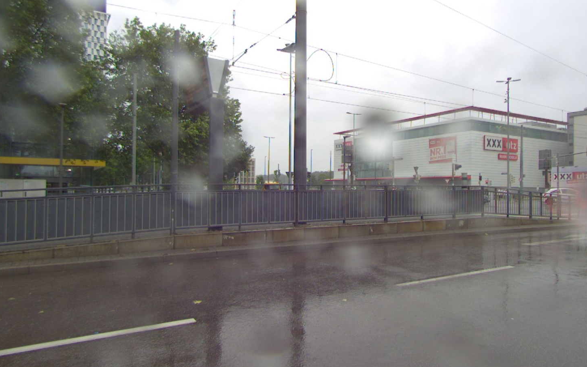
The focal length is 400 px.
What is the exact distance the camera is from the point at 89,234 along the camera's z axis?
286 inches

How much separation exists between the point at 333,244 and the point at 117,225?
14.8ft

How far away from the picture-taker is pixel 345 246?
9.31m

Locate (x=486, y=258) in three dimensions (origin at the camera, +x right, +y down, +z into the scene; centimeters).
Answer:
(631, 235, 1311)

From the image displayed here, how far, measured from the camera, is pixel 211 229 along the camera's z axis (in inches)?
319

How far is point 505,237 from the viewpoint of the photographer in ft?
44.3

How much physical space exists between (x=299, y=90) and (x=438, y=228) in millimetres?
5401

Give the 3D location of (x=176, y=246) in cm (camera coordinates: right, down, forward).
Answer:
(-223, 116, 757)

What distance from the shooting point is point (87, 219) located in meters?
7.01

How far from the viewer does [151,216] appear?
299 inches

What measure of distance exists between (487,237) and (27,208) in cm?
1248

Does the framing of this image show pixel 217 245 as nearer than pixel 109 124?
Yes

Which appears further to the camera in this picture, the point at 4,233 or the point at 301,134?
the point at 301,134

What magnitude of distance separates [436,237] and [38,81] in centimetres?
3026

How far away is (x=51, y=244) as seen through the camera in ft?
21.8

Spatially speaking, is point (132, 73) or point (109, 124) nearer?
point (132, 73)

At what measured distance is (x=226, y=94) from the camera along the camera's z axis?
3811 centimetres

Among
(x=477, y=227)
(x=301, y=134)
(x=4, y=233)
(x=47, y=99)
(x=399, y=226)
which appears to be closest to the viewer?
(x=4, y=233)

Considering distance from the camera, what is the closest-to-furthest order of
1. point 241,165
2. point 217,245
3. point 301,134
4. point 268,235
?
point 217,245 → point 268,235 → point 301,134 → point 241,165

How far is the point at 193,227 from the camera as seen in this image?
8141mm

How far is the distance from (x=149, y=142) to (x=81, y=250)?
30823mm

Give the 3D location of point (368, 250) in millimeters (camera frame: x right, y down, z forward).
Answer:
(1900, 1621, 10112)

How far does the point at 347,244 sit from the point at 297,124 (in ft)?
9.90
